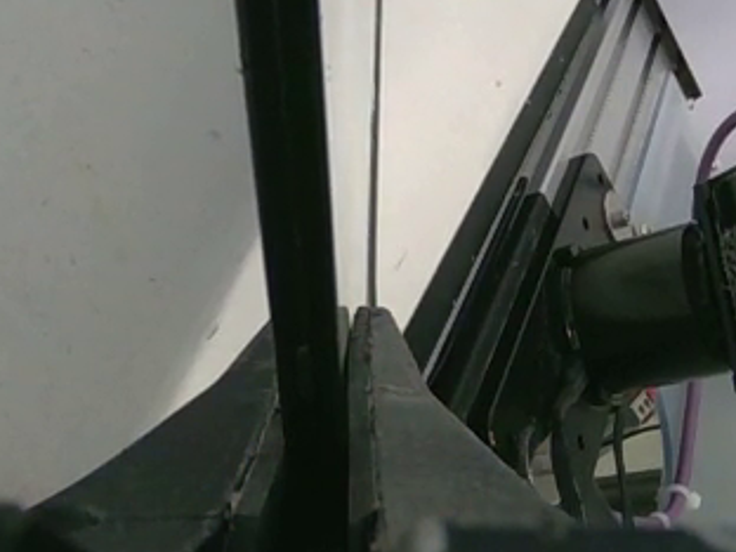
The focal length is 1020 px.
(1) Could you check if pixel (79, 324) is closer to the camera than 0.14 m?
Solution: No.
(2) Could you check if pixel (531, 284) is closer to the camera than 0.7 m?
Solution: Yes.
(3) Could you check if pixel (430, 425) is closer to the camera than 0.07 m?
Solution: No.
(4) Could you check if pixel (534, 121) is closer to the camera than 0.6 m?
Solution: Yes.
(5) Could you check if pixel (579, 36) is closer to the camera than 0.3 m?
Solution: No.
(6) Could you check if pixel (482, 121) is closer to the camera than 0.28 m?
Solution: No.
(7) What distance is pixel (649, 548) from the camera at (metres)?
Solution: 0.033 m.
